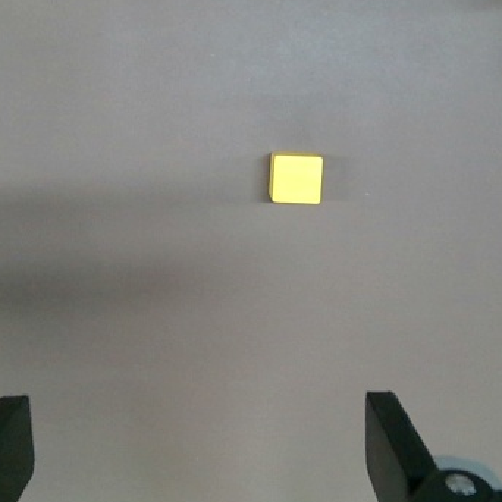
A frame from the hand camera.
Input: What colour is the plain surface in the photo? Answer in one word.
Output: Grey
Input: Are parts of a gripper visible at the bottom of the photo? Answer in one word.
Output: Yes
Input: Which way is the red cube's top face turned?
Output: There's no red cube here; the cube in view is yellow.
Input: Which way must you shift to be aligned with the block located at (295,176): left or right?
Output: Right, I think.
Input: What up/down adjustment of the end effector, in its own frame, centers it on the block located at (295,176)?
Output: You need 3.1 cm up.
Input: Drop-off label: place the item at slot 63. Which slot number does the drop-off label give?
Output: The label gives slot 63.
